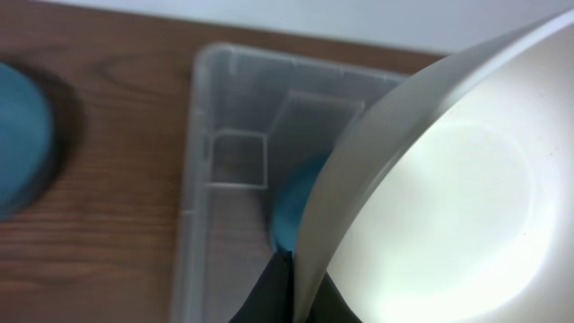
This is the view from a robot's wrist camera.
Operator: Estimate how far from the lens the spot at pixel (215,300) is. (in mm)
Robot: 298
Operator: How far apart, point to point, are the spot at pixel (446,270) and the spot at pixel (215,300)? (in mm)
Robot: 233
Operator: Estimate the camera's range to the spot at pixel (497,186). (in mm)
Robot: 146
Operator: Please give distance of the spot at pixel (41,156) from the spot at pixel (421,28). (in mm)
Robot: 574
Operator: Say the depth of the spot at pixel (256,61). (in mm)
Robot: 263
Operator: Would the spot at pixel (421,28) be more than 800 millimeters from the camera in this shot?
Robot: No
